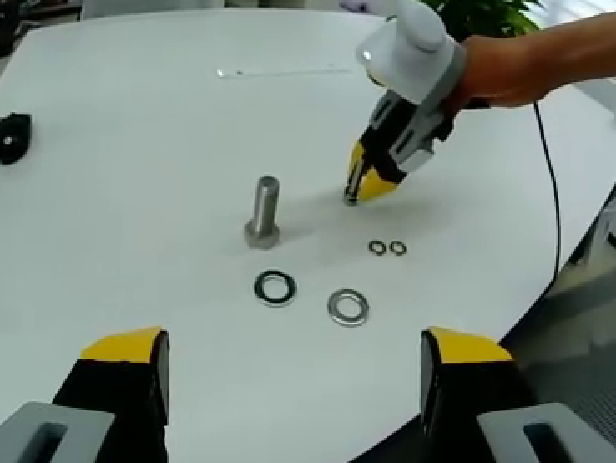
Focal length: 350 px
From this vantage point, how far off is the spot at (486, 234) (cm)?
~39.9 cm
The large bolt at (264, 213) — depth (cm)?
~30.1 cm
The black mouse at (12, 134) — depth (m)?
~0.319 m
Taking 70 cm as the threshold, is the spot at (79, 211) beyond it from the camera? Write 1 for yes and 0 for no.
0
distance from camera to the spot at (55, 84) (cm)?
~47.9 cm
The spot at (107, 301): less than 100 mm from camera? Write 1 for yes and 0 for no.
0
